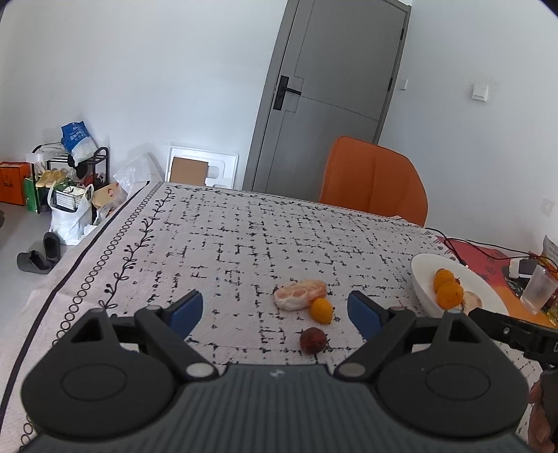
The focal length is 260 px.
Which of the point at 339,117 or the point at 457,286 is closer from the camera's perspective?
the point at 457,286

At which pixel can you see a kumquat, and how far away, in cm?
(322, 310), 25.6 cm

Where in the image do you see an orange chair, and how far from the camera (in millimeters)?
(375, 179), 877 millimeters

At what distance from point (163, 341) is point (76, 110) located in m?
2.047

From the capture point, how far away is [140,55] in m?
1.211

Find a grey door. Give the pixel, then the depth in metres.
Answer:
(331,87), 1.512 metres

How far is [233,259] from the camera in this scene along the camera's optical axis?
319 mm

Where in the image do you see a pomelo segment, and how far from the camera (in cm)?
(301,294), 26.7 cm

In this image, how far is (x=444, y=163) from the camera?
1.101m

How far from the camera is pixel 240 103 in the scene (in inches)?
59.10

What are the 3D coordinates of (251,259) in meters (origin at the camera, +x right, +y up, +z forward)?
(-0.032, -0.034, 0.330)

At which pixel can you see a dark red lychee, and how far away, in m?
(313, 340), 0.217 m

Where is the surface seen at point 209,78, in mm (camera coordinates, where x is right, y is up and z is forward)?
(-421, 971, 1389)

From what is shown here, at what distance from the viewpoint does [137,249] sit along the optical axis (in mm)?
290

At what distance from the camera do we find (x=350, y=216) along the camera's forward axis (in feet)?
1.842

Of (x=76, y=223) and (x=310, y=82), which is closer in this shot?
(x=76, y=223)

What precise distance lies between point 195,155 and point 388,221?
1.380m

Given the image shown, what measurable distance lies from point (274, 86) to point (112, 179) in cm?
129.0

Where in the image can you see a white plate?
(423, 279)

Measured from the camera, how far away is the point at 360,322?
0.393ft

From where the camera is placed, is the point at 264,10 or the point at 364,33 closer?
the point at 264,10

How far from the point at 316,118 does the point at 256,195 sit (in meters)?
1.307

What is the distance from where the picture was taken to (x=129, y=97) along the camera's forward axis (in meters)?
1.340
